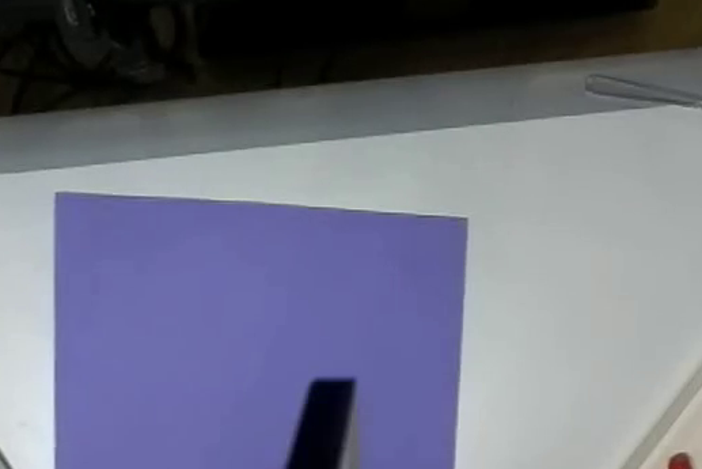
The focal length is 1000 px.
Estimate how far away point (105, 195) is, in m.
0.62
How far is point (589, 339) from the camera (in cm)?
66.1
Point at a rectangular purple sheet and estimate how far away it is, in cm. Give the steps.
Location: (230, 301)
Endpoints: (56, 364), (457, 388)
Apparent span = √((457 - 56)² + (388 - 364)²) = 402 px
Actual span ≈ 25.8 cm
Distance from the camera = focal length × actual span / apparent span = 1000 × 25.8 / 402 = 64.2 cm
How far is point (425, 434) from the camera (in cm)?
66.2
